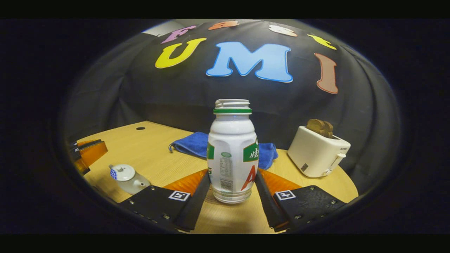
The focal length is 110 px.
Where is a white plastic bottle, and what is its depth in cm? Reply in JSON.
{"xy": [233, 147], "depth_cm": 9.9}
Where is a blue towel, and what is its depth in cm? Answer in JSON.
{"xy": [191, 145], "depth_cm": 34.7}
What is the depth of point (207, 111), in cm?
49.2
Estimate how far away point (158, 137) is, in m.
0.421
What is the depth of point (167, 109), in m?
0.547
